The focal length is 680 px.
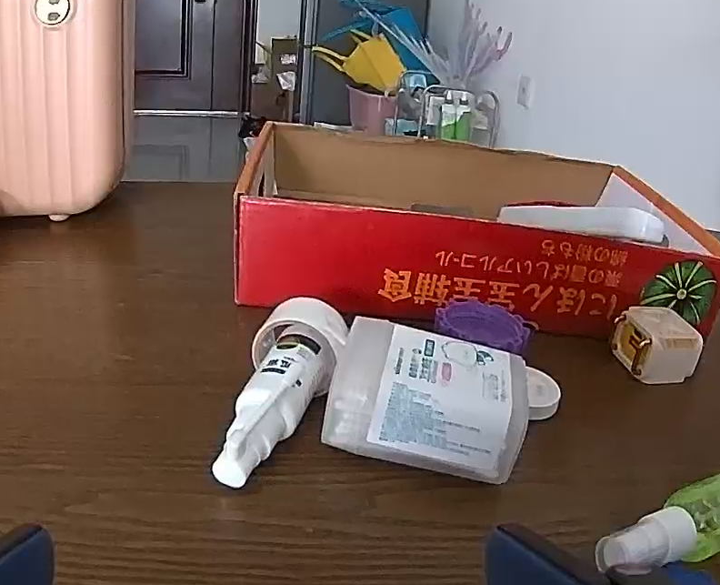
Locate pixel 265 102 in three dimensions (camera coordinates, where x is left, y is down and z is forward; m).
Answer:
(0.601, -1.262, 4.353)

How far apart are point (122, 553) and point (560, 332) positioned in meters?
0.31

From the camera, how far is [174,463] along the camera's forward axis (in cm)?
27.9

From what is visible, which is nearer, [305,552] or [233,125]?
[305,552]

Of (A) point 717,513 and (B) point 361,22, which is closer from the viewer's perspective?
(A) point 717,513

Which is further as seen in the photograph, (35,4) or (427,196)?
(427,196)

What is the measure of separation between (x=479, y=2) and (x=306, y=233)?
7.374ft

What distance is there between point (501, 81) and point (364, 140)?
170.6 centimetres

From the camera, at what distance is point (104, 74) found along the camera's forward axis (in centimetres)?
47.5

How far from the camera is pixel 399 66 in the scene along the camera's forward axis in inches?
103.87

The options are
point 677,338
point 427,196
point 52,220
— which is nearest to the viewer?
point 677,338

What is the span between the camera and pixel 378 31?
2676 mm

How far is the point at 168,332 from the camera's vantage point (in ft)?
1.25

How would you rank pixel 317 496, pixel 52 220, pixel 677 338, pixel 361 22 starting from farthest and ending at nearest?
pixel 361 22
pixel 52 220
pixel 677 338
pixel 317 496

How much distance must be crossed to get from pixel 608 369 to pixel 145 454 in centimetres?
27.9

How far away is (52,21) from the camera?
1.443ft

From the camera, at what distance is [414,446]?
281mm

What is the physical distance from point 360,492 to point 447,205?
0.40 metres

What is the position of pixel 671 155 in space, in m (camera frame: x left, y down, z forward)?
(-0.626, -0.283, 1.245)

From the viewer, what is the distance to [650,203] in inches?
21.46

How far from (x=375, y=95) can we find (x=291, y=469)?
8.257 ft

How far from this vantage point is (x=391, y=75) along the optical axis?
2656 mm

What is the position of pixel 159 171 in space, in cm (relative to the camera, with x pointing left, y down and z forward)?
(102.6, -64.4, 340.2)
